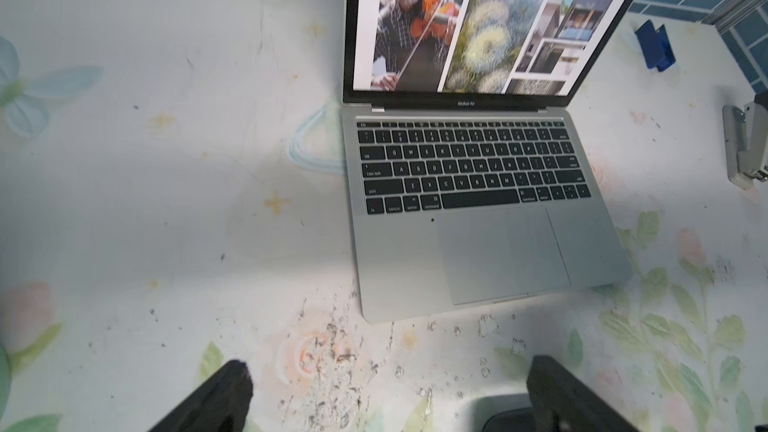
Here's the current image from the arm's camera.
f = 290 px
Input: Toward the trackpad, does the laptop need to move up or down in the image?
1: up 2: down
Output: 2: down
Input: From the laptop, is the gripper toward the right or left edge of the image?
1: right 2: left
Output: 2: left
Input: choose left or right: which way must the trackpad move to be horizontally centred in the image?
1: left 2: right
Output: 1: left
